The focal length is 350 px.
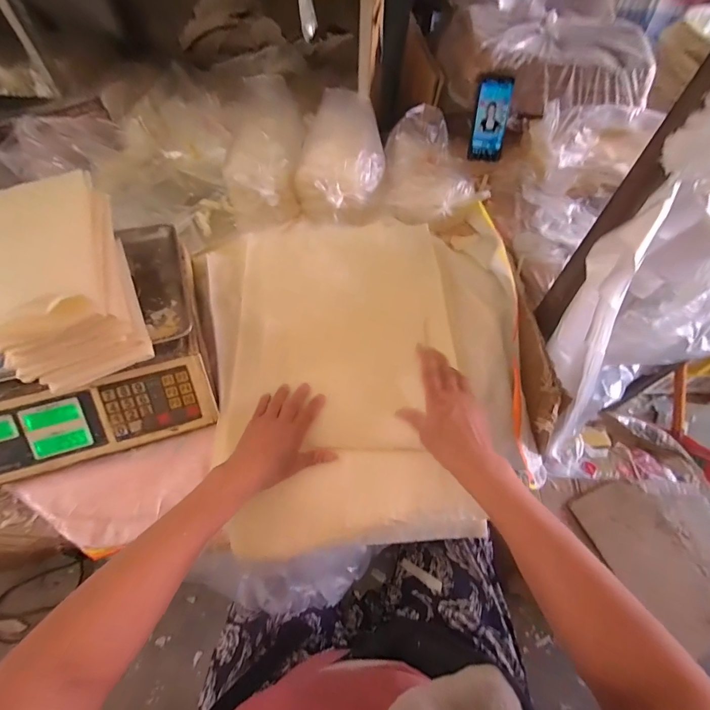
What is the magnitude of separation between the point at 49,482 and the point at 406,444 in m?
0.46

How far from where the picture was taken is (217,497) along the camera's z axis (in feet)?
1.19

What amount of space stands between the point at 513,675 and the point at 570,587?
24.5cm

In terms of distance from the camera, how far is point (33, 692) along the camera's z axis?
231 millimetres

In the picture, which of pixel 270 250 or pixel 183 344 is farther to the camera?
pixel 270 250

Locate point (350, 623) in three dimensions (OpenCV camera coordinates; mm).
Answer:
(-7, 379, 491)

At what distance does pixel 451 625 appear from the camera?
434 millimetres

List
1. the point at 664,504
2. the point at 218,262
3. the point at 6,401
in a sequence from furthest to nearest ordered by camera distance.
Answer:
1. the point at 664,504
2. the point at 218,262
3. the point at 6,401

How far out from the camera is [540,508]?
0.32 meters

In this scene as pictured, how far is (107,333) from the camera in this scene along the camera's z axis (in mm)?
394

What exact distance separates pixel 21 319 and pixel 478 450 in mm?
471

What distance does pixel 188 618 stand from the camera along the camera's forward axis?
82.0cm

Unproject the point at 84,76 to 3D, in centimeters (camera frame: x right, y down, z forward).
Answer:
(-69.5, -71.7, 89.6)

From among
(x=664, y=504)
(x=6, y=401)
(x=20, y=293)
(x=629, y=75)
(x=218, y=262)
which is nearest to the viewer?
(x=20, y=293)

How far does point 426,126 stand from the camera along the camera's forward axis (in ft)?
2.55

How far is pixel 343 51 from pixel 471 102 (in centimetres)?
56.5

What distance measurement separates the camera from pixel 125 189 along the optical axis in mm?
794

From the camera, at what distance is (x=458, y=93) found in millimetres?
806

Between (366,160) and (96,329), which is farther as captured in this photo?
(366,160)

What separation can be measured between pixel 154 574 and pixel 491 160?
0.98 meters

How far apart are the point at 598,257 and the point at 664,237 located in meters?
0.07

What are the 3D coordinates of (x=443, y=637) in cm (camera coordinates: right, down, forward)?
(10.6, 33.8, 41.7)

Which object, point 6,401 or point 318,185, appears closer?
point 6,401
